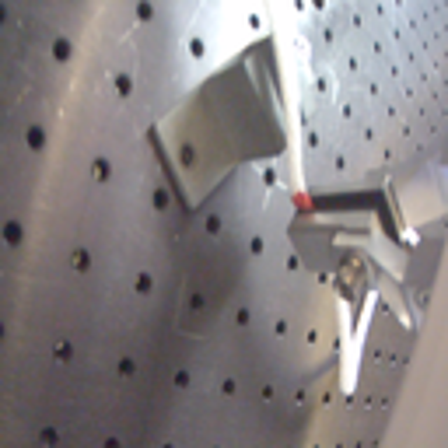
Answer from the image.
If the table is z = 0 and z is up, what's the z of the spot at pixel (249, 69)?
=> 27 mm
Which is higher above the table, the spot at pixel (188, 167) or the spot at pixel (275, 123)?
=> The spot at pixel (275, 123)
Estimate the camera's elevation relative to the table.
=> 124 mm
